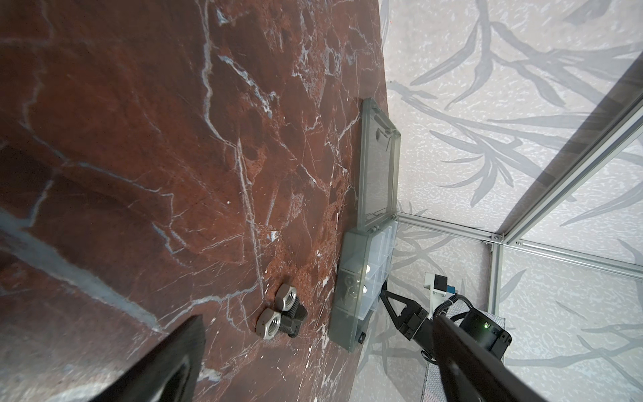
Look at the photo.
closer to camera: the surface at (242, 64) or the surface at (478, 253)?
A. the surface at (478, 253) B. the surface at (242, 64)
B
which of the surface at (236, 32) and the surface at (94, 14) does the camera see from farther away
A. the surface at (94, 14) B. the surface at (236, 32)
B
Answer this for the image: the surface at (329, 316) closer to the camera than the surface at (561, 257)?
A. No B. Yes
B
What's the range from the camera to the surface at (555, 244)?
A. 82.7 inches B. 49.2 inches C. 29.3 inches D. 17.5 inches
C
